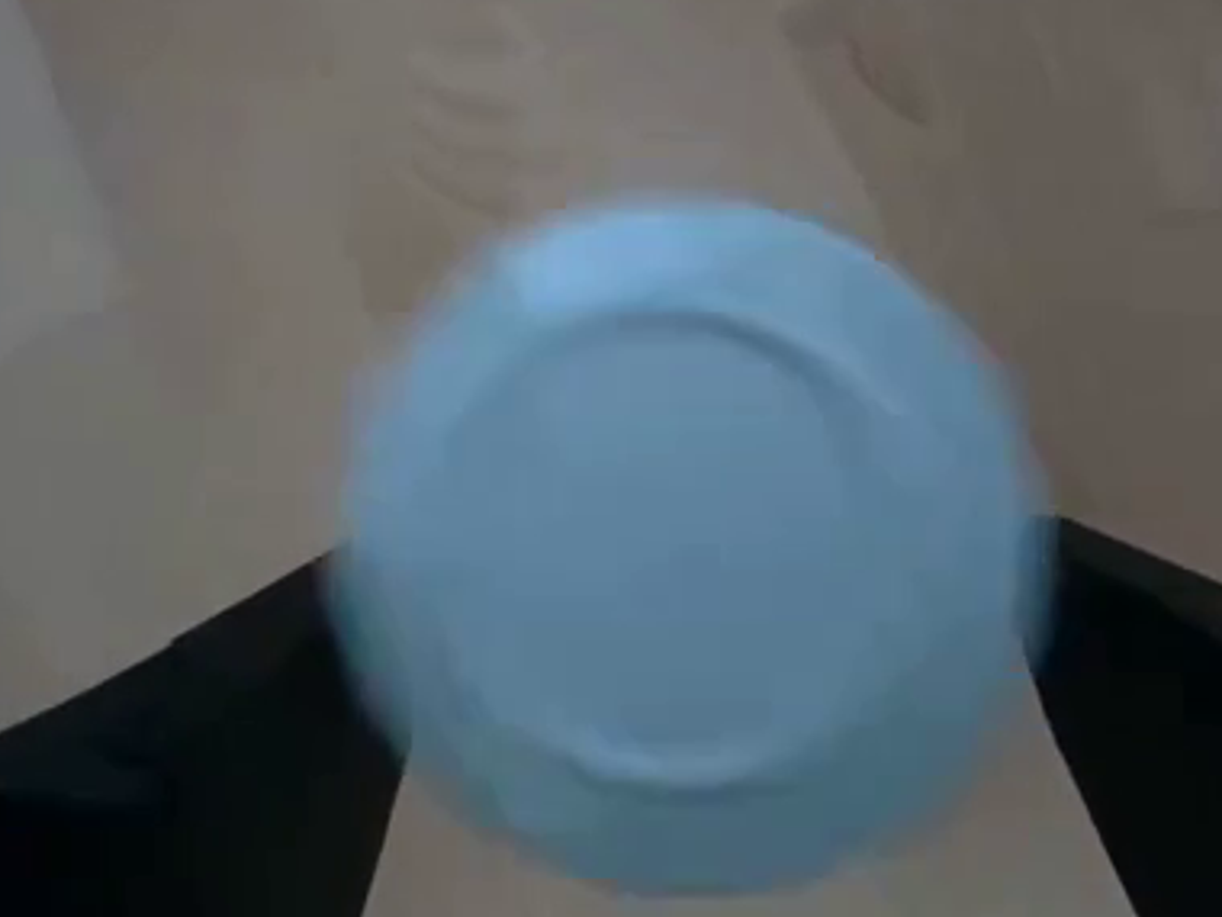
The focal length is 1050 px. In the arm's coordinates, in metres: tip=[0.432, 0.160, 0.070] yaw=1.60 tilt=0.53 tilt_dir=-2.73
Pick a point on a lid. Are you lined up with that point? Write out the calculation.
Lid: pixel (683, 538)
Where the gripper would land: (726, 556)
Offset right in the picture: about 0.000 m
Offset up in the picture: about 0.002 m
Picture right, in the arm's axes = (cos(yaw), sin(yaw)) = (cos(1.60), sin(1.60)) = (-0.029, 1.000)
Picture up, in the arm's axes = (-sin(yaw), cos(yaw)) = (-1.000, -0.029)
Move = offset right * picture right + offset up * picture up = 0.000 * (-0.029, 1.000) + 0.002 * (-1.000, -0.029) = (-0.002, 0.000) m
Goal = tip + move = (0.432, 0.160) + (-0.002, 0.000) = (0.430, 0.160) m
Length of the move = sqrt((-0.002)^2 + 0.000^2) = 0.002 m
Lined up (within 0.02 m)? 0.002 < 0.02, so yes
